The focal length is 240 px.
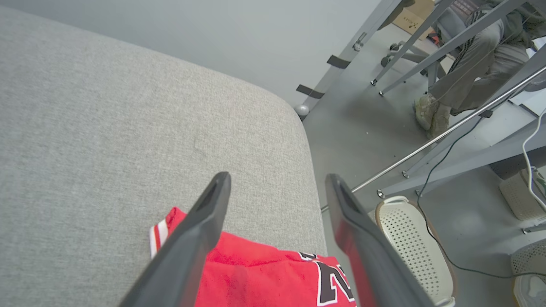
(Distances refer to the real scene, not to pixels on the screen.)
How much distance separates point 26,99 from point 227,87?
228 mm

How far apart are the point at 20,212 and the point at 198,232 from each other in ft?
0.613

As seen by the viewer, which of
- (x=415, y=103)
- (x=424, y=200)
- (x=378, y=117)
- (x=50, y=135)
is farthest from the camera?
(x=415, y=103)

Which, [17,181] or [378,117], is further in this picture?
[378,117]

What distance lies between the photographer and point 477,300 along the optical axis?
971mm

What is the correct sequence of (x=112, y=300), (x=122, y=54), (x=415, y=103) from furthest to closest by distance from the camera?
(x=415, y=103) > (x=122, y=54) > (x=112, y=300)

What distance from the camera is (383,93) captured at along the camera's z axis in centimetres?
151.7

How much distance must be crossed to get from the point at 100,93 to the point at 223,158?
0.489 ft

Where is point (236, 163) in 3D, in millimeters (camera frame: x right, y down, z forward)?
(-45, 13, 290)

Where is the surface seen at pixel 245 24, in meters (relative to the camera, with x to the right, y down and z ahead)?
(-0.051, -0.242, 0.449)

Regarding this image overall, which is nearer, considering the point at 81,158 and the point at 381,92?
the point at 81,158

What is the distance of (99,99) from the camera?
0.806 ft

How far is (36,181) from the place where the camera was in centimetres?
18.1

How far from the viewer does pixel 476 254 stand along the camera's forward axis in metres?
1.116

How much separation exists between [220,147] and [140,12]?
1.110 feet

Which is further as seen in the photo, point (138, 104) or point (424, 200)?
point (424, 200)

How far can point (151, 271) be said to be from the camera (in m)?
0.063

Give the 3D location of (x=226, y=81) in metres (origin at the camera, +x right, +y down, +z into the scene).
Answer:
(-0.073, -0.113, 0.375)

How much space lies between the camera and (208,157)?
0.900ft

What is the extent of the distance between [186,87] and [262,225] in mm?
206

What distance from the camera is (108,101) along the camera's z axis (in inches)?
9.82

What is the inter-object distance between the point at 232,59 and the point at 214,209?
0.478 meters

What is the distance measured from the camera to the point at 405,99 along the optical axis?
1.638 meters
